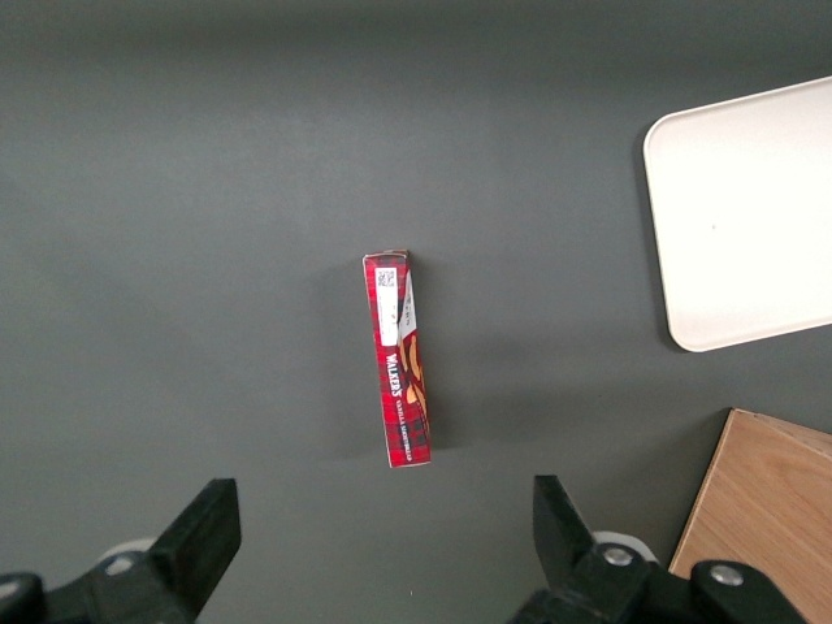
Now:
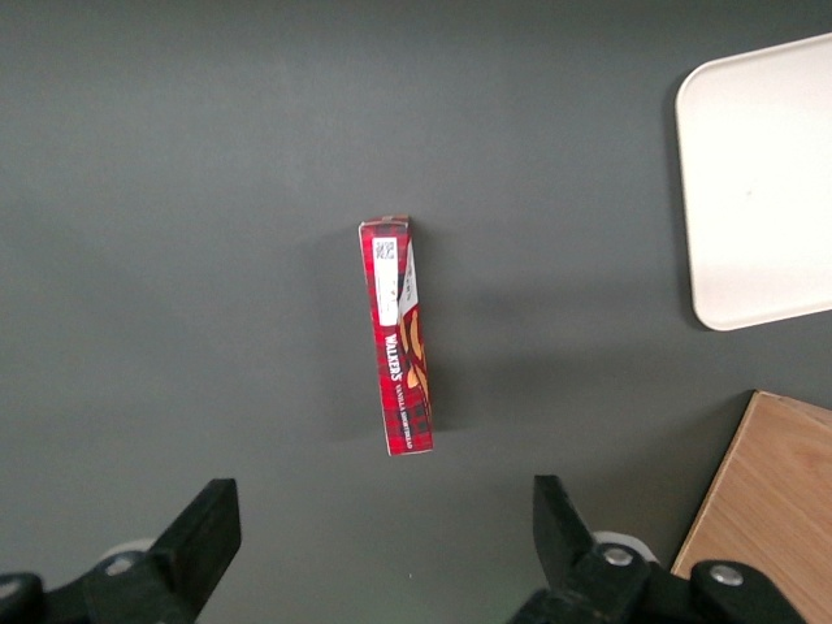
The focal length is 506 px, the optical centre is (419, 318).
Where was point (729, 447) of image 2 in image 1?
[711, 463]
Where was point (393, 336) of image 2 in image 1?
[393, 355]
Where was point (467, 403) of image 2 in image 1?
[463, 422]
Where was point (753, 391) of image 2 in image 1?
[730, 409]
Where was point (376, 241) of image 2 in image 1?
[378, 270]
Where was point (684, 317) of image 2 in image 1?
[661, 339]
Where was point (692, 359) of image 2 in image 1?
[671, 379]
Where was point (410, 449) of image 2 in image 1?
[409, 461]
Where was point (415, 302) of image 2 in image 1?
[414, 327]
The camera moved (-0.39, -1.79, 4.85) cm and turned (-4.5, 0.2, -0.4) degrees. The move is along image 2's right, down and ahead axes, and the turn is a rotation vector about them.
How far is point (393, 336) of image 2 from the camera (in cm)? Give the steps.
Match in image 1: (393, 355)
Lens distortion: small
Without the rotation = (393, 355) rotated by (4.5, -0.2, 0.4) degrees = (391, 315)
Parallax in y = 315 - 336 = -21 px
Pixels from centre = 315 - 318 = -3 px
Depth = (focal length * move down - pixels from centre * move ahead) / parallax = (506 * (-1.79) - (-3) * 4.85) / (-21) = (-905.74 - (-14.55)) / (-21) = -891.19 / (-21) = 42.4 cm
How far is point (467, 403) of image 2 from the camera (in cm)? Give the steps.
Match in image 1: (463, 422)
Lens distortion: small
Without the rotation = (463, 422) rotated by (4.5, -0.2, 0.4) degrees = (460, 381)
Parallax in y = 381 - 403 = -22 px
Pixels from centre = 381 - 318 = 63 px
Depth = (focal length * move down - pixels from centre * move ahead) / parallax = (506 * (-1.79) - 63 * 4.85) / (-22) = (-905.74 - 305.55) / (-22) = -1211.29 / (-22) = 55.1 cm
